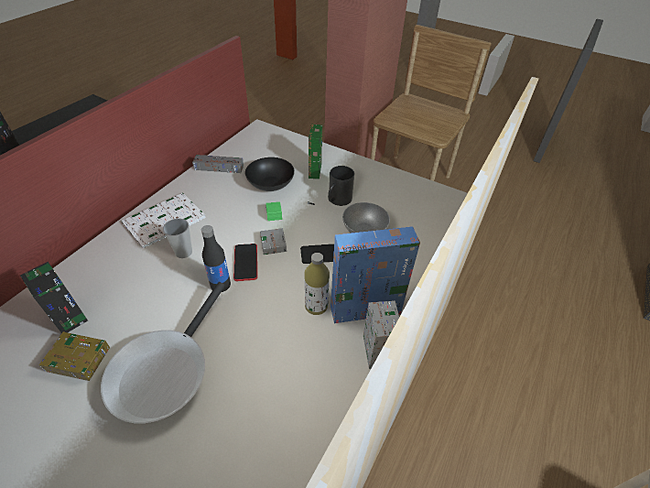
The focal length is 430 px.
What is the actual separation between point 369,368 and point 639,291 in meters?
1.838

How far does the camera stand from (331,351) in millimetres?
1127

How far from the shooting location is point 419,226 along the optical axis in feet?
4.810

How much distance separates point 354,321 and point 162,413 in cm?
53.4

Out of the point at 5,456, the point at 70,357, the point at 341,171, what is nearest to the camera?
the point at 5,456

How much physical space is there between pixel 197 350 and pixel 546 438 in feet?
4.593

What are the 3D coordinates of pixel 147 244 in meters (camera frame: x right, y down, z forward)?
(-0.566, 0.000, 1.366)

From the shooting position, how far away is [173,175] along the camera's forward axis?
1.673 m

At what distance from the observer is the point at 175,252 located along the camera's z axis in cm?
132.0

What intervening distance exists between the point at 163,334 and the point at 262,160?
30.66 inches

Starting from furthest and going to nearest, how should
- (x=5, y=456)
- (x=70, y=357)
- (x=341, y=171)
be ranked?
(x=341, y=171), (x=70, y=357), (x=5, y=456)

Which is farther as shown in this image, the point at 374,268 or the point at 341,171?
the point at 341,171

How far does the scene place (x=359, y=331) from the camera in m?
1.170

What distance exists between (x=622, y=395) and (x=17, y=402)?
2.135m

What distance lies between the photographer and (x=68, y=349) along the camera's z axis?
1072 mm

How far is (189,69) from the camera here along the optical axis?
1539 millimetres

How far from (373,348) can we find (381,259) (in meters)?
0.215

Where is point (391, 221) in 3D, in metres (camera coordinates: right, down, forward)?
(0.233, -0.080, 1.482)

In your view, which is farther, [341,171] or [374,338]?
[341,171]

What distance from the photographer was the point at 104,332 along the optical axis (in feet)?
3.768

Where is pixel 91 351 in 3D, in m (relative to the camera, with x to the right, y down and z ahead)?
(-0.586, 0.269, 1.070)

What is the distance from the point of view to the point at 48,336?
113.7 cm
